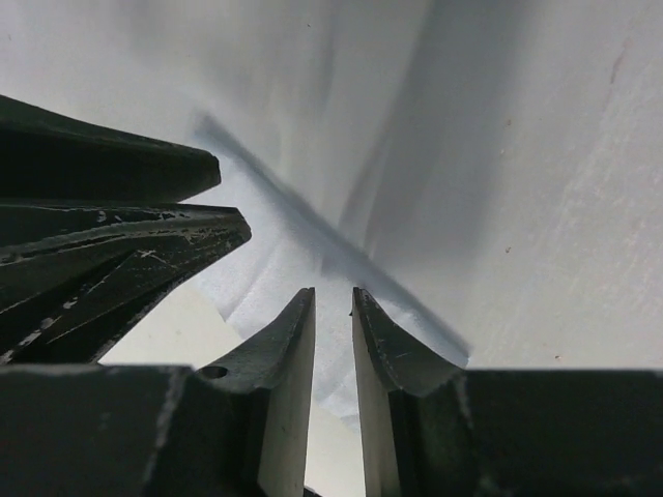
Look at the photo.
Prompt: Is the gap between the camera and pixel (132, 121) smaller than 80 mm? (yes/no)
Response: No

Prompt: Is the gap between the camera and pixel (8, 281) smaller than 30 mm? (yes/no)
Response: No

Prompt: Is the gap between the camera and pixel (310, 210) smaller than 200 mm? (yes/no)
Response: Yes

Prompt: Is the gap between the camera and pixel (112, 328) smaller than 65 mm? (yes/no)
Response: No

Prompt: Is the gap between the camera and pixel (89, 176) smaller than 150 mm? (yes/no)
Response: Yes

